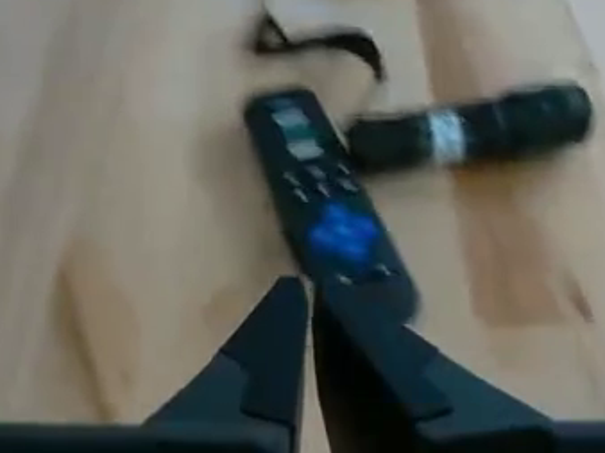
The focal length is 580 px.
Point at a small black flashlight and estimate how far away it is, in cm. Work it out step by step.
Position in the image: (473, 128)
Edges: (350, 155), (591, 110)
Size in pixels = √((591 - 350)² + (155 - 110)²) = 245 px
Actual size ≈ 12.0 cm
Distance from the camera = focal length · actual size / size in pixels = 580 · 12.0 / 245 = 28.4 cm
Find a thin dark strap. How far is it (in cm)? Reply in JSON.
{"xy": [312, 40], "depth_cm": 36.5}
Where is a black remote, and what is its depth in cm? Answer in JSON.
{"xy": [321, 210], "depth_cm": 25.6}
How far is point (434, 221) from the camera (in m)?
0.276
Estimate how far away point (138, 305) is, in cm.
26.1
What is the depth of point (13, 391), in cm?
24.0
